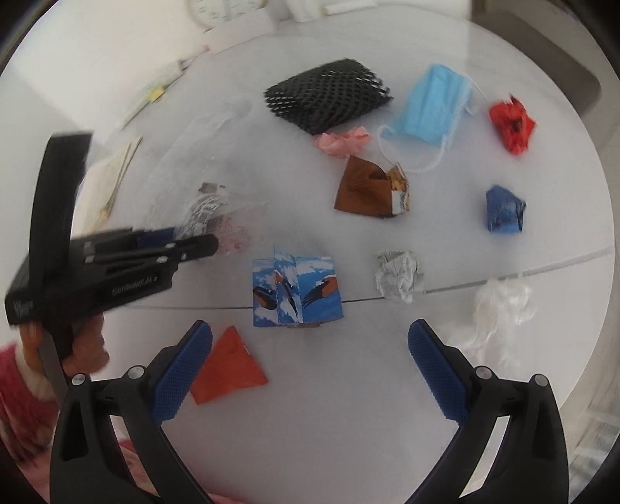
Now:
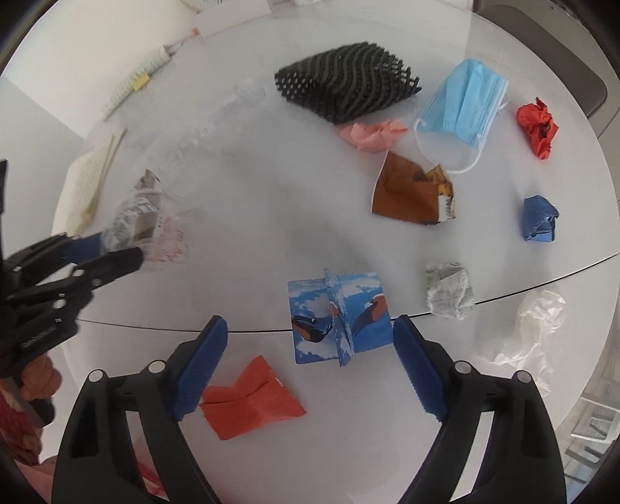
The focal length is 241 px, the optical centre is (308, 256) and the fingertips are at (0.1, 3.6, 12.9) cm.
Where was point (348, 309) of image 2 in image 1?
[300, 285]
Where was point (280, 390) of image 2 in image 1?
[247, 357]
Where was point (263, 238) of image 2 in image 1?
[244, 231]
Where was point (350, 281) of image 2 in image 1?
[304, 261]
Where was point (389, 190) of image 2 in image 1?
[350, 188]
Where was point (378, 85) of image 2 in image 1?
[348, 98]
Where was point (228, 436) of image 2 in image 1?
[203, 400]
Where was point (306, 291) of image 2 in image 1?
[266, 267]
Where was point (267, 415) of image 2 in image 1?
[236, 381]
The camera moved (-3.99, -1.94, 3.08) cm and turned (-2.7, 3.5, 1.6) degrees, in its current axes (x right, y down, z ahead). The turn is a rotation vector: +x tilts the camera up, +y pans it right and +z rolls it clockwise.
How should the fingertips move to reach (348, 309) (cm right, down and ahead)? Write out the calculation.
Same point in image 1: (300, 285)
Lens distortion: small
With the camera's turn undone = (300, 285) rotated by (2.7, -3.5, -1.6) degrees = (286, 274)
Shift in x = 286 - 348 = -62 px
Pixels from centre = 286 - 308 = -22 px
Depth = (focal length * move right - pixels from centre * move ahead) / shift = (241 * (-3.99) - (-22) * 3.08) / (-62) = (-961.59 - (-67.76)) / (-62) = -893.83 / (-62) = 14.4 cm
Right of the camera ≈ 2.5 cm
Down from the camera ≈ 3.3 cm
From the fingertips = (right, down, depth) - fingertips = (2.5, 3.3, 14.4) - (0.1, 3.6, 12.9) = (2.4, -0.3, 1.5) cm
Between the fingers? no
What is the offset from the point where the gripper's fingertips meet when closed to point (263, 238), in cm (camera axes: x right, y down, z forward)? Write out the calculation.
Same point in image 1: (244, 231)
Lens distortion: small
With the camera's turn undone = (244, 231) rotated by (2.7, -3.5, -1.6) degrees = (227, 221)
Shift in x = 227 - 263 = -36 px
Pixels from centre = 227 - 308 = -81 px
Depth = (focal length * move right - pixels from centre * move ahead) / shift = (241 * (-3.99) - (-81) * 3.08) / (-36) = (-961.59 - (-249.48)) / (-36) = -712.11 / (-36) = 19.8 cm
Right of the camera = (x - centre x) * depth / focal length = (263 - 308) * 19.8 / 241 = -3.7 cm
Down from the camera = (y - centre y) * depth / focal length = (238 - 256) * 19.8 / 241 = -1.5 cm
From the fingertips = (right, down, depth) - fingertips = (-3.7, -1.5, 19.8) - (0.1, 3.6, 12.9) = (-3.8, -5.1, 6.9) cm
Between the fingers? no
